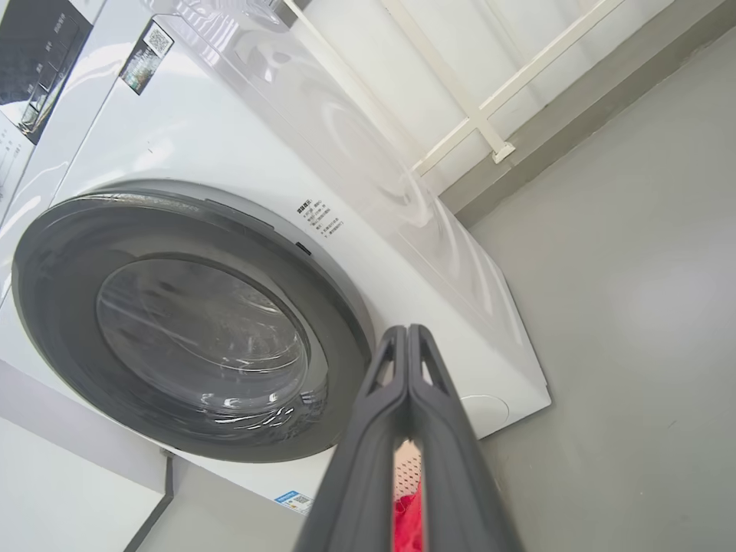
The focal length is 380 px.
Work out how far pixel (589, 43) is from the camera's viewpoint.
It's 114.5 cm away.
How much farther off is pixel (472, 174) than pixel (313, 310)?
About 86.9 cm further away.
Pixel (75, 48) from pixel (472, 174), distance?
Close to 113.7 cm.
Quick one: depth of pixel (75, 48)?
Estimated at 38.9 cm.
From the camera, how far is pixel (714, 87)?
Roughly 86.1 cm.
